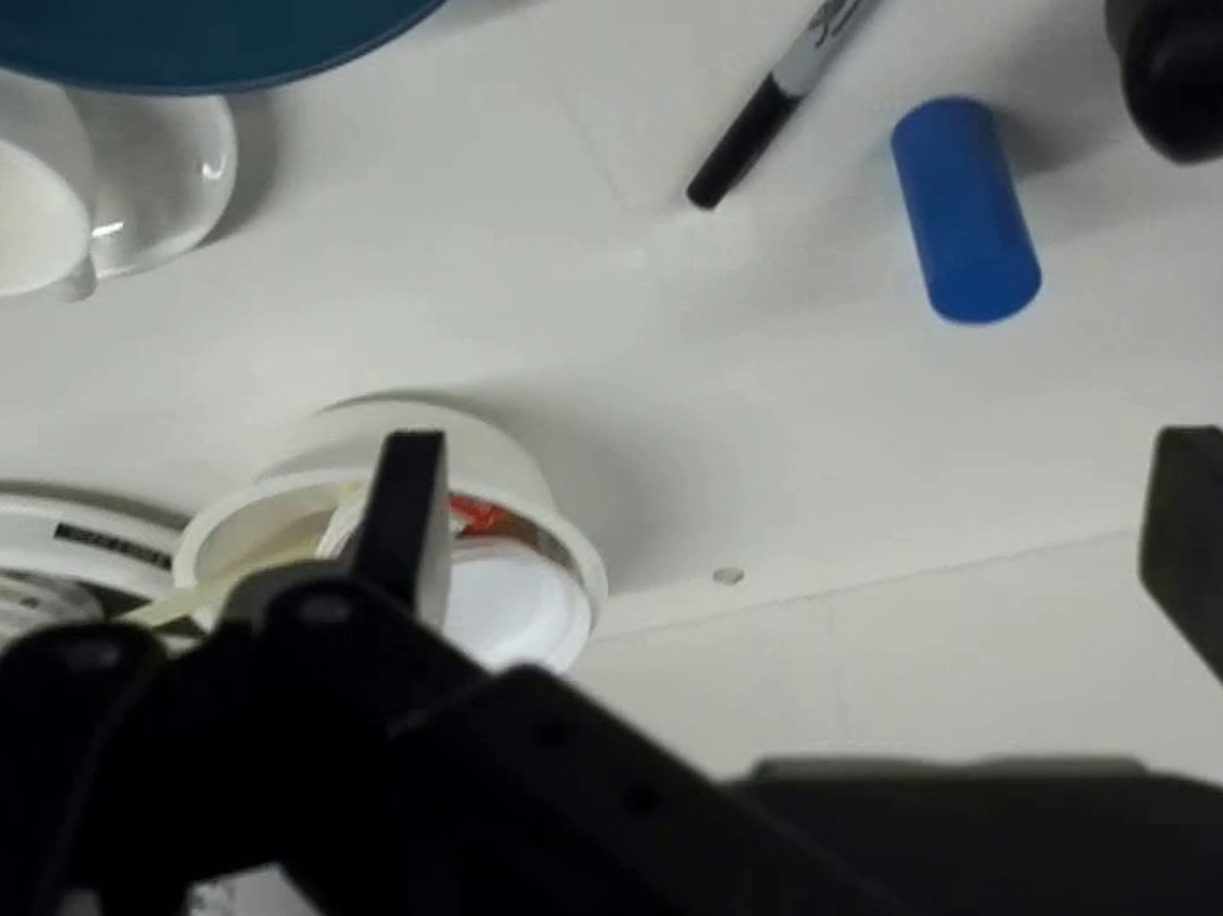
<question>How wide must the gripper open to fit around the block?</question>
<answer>29 mm.</answer>
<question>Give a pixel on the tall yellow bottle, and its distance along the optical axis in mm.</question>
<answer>No tall yellow bottle visible.</answer>
